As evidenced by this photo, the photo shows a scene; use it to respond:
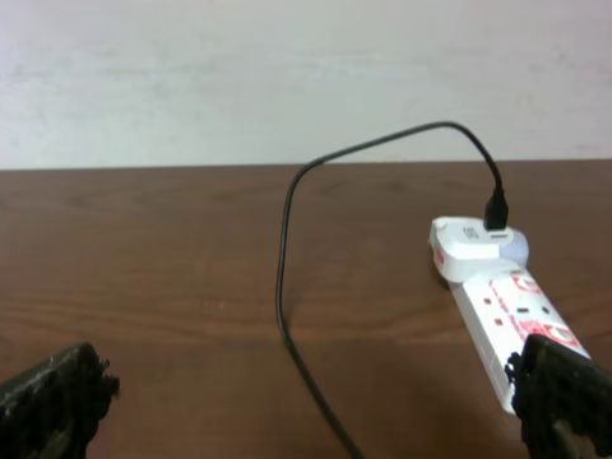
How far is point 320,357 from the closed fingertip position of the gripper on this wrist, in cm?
21.7

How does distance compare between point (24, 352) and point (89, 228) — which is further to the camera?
point (89, 228)

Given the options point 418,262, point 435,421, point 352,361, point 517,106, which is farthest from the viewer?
point 517,106

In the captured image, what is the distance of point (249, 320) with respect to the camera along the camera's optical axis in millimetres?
339

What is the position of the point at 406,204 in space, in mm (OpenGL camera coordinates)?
(118, 29, -488)

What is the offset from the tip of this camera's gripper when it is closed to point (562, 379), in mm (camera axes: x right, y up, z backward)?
(49, 7, 19)

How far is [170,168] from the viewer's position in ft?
2.017

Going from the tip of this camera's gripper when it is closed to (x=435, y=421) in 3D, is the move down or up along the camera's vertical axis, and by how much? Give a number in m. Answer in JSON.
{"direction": "down", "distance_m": 0.085}

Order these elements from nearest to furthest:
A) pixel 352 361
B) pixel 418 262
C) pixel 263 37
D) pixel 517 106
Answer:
pixel 352 361 < pixel 418 262 < pixel 263 37 < pixel 517 106

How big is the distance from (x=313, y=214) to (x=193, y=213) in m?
0.145

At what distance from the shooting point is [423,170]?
0.566 m

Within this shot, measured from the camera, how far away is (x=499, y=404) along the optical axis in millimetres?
264

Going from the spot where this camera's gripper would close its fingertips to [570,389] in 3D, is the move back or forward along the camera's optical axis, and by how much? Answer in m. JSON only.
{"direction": "back", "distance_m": 0.021}

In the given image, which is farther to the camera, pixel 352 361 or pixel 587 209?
pixel 587 209

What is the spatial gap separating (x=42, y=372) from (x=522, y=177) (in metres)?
0.569

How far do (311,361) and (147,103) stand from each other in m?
0.449

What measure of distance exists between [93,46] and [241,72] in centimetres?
19.6

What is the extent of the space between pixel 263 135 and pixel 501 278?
388 millimetres

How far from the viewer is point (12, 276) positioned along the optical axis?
1.328ft

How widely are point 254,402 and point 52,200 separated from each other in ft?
1.425

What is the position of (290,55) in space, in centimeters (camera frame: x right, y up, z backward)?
(-2.1, 22.9, -54.2)

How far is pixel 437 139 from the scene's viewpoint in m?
0.600

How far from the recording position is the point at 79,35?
52.9 centimetres

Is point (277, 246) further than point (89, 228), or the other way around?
point (89, 228)

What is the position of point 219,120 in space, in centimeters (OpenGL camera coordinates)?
(-12.3, 15.6, -58.8)

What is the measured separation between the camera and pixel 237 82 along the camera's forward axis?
560 mm

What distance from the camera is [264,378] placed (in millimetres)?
290
